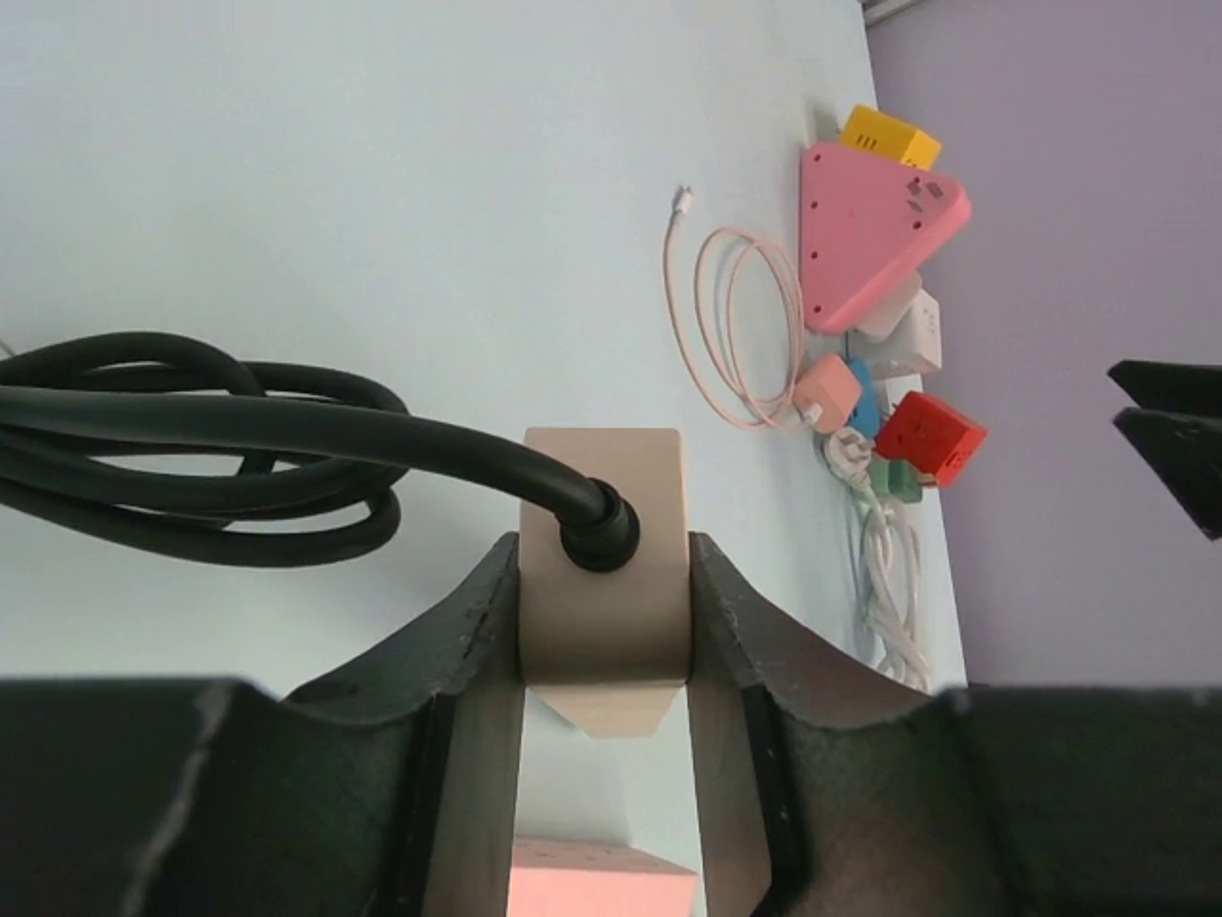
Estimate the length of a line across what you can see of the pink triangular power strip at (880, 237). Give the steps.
Real size ≈ 10.4 cm
Opposite edges: (800, 237), (949, 237)
Size in pixels = 949 - 800 = 149 px
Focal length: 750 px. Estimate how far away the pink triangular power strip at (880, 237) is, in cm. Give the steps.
Distance from the camera = focal length × real size / size in pixels = 750 × 10.4 / 149 = 52.3 cm
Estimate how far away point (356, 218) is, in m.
0.282
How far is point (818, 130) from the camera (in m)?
0.616
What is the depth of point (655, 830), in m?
0.381
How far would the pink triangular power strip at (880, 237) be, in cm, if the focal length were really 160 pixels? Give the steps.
Distance from the camera = focal length × real size / size in pixels = 160 × 10.4 / 149 = 11.2 cm
